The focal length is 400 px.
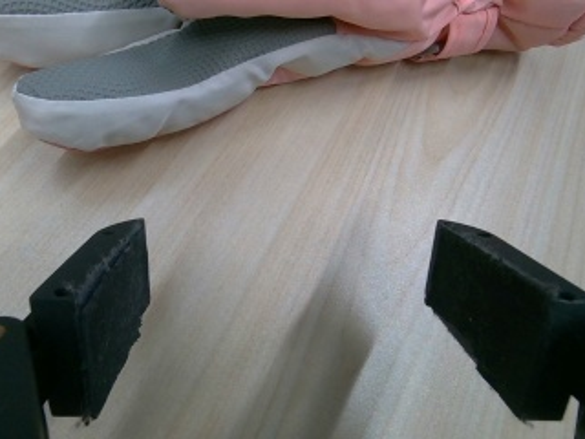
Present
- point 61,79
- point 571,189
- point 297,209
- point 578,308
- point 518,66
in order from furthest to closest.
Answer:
1. point 518,66
2. point 571,189
3. point 297,209
4. point 61,79
5. point 578,308

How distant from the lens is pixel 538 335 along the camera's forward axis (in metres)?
0.068

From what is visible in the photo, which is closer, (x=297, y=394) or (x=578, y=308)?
(x=578, y=308)

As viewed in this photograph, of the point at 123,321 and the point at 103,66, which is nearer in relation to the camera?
the point at 123,321

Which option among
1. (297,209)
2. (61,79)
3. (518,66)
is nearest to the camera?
(61,79)

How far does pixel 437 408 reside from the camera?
11.9 centimetres

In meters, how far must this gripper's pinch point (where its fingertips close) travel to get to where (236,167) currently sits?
0.036

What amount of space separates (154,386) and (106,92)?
79 mm

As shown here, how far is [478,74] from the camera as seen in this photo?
0.176m

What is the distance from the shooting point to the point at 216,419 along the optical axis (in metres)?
0.103

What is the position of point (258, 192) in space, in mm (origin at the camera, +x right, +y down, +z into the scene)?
(-11, -9, 131)

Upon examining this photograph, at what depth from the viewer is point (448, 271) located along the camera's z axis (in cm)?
9.0

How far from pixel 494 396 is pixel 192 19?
0.478 feet

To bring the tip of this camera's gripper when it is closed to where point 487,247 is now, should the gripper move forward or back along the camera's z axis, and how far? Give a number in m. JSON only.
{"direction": "back", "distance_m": 0.033}

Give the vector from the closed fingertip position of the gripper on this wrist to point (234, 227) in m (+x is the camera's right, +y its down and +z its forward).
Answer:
(-0.017, -0.005, 0.010)

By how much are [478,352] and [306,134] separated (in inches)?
3.53

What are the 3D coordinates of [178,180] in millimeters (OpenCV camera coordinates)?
(-37, -13, 126)

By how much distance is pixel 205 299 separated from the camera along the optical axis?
114 millimetres

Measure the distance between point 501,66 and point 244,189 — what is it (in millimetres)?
132

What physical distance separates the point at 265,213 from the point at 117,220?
1.81 inches

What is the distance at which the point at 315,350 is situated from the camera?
0.117 meters

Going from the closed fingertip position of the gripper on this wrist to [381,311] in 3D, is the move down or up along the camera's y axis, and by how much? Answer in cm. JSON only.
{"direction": "down", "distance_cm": 2.1}

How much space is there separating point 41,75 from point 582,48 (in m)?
0.229

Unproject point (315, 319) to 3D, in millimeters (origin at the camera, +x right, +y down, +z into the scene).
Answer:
(6, 30, 120)

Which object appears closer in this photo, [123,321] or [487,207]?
[123,321]

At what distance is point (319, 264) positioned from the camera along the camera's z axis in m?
0.127

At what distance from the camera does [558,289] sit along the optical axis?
0.067m
